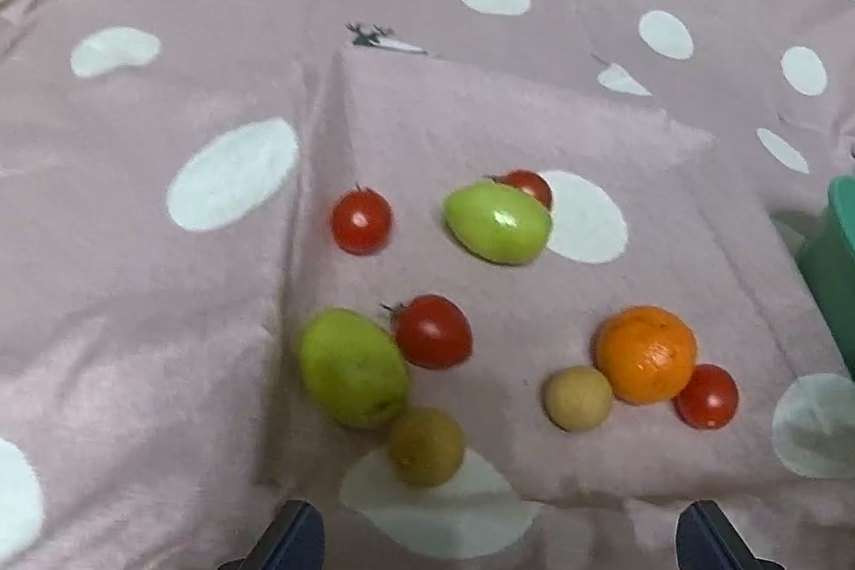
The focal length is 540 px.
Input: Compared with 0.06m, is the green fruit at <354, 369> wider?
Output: No
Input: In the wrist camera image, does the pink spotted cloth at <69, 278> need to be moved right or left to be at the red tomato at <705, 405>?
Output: right
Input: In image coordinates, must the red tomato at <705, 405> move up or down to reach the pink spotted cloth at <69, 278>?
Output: up
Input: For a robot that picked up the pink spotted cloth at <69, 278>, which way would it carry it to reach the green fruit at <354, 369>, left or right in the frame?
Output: right
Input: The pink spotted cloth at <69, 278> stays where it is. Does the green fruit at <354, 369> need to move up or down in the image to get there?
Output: up
